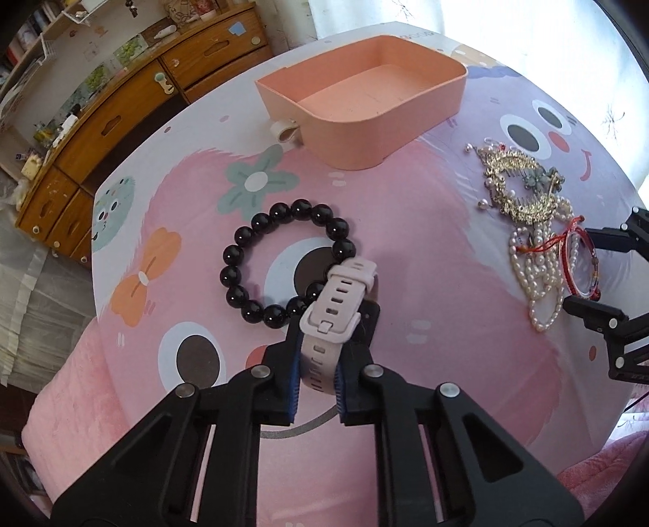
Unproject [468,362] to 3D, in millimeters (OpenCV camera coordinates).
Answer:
(92, 66, 123)

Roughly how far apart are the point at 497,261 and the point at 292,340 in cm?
14.5

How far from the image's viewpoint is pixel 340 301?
0.101 m

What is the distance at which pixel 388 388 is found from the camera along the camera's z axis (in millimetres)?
65

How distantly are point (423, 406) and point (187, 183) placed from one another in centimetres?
26.5

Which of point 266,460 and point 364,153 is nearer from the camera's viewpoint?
point 266,460

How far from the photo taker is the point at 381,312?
0.480 ft

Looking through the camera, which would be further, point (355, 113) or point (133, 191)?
point (133, 191)

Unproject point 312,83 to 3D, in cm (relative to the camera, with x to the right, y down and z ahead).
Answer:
(-0.7, -18.5, 22.4)

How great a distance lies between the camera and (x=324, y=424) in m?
0.126

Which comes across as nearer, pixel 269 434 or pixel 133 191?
pixel 269 434

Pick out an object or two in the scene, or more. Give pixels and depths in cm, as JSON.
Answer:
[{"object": "pink tray", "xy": [365, 110], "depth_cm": 21.2}, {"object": "pale pink watch", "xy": [333, 316], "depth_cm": 9.6}]

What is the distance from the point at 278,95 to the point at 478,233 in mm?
187

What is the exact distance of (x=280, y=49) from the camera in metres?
0.640

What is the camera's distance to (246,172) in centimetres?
21.2

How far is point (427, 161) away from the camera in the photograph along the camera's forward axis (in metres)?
0.180

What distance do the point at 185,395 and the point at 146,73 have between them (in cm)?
86.6

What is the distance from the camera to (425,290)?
5.72 inches
